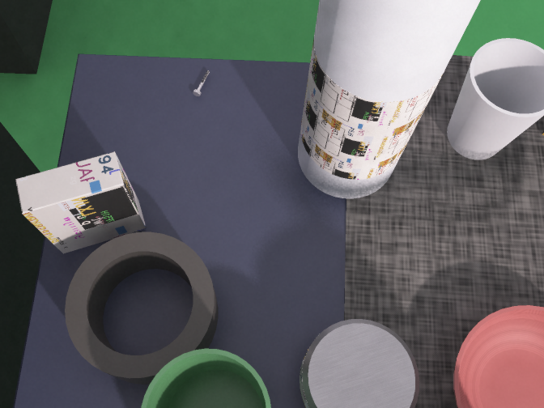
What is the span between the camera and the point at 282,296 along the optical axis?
0.47 metres

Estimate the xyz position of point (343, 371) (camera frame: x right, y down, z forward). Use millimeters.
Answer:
(51, 120, 411)

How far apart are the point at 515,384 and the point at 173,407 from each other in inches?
10.28

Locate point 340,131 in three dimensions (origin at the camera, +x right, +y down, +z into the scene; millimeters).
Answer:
(48, -51, 403)

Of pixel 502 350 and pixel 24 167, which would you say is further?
pixel 24 167

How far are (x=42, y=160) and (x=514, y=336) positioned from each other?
1054 millimetres

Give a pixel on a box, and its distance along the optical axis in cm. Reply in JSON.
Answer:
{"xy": [81, 202], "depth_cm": 40.5}

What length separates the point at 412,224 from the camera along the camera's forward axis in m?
0.49

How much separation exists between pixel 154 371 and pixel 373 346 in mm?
157

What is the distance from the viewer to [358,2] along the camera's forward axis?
291 millimetres

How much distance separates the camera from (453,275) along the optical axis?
0.48 m

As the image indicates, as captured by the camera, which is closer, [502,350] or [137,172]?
[502,350]

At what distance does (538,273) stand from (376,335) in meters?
0.16

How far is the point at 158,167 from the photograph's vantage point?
0.51m

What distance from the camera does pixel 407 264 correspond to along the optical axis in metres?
0.48

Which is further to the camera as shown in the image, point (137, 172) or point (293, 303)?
point (137, 172)

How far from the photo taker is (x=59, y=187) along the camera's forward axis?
39.9 centimetres

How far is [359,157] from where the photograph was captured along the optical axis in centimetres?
42.7

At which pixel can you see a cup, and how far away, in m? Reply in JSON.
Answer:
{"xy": [510, 88], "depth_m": 0.494}
